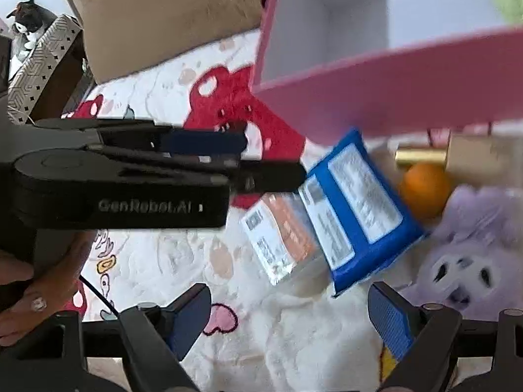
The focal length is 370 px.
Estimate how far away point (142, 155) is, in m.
0.146
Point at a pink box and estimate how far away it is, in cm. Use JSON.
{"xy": [384, 31], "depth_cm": 36.9}
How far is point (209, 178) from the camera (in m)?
0.136
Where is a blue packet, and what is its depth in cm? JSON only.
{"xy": [362, 222], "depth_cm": 27.7}
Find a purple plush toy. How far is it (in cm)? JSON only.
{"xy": [471, 274], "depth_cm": 21.0}
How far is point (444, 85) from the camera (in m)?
0.241
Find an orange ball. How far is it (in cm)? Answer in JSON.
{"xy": [425, 189], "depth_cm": 26.2}
